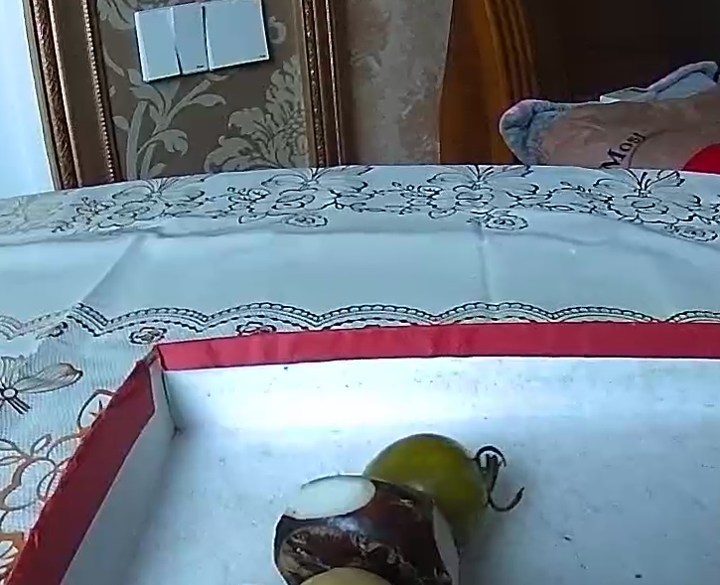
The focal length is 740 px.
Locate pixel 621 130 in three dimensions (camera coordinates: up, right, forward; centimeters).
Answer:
(24.8, 37.9, 103.1)

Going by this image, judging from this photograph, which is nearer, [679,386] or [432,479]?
[432,479]

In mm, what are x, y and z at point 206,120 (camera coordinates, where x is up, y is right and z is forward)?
(231, -198, 951)

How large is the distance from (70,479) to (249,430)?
77 millimetres

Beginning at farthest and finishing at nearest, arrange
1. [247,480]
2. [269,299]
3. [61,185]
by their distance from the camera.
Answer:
[61,185], [269,299], [247,480]

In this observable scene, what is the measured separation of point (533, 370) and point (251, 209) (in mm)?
299

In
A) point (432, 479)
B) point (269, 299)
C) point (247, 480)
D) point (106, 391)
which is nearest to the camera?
point (432, 479)

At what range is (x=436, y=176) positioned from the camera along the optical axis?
554 millimetres

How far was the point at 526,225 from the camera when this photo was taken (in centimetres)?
44.6

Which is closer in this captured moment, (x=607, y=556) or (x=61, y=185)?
(x=607, y=556)

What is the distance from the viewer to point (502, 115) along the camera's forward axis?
114.7 centimetres

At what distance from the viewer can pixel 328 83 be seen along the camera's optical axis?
1052 millimetres

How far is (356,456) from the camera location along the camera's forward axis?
242 millimetres

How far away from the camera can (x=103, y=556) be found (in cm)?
19.0

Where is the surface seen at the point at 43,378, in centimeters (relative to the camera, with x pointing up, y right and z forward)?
(-3.4, -14.0, 30.7)

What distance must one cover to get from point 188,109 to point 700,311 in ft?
2.45

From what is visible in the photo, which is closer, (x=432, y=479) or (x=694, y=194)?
(x=432, y=479)

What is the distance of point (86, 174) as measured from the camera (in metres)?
0.86

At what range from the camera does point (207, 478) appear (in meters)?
0.24

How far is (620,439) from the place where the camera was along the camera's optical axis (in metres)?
0.24

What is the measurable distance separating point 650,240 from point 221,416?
0.29m

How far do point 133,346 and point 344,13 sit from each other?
879mm

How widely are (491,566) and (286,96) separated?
90.2 cm
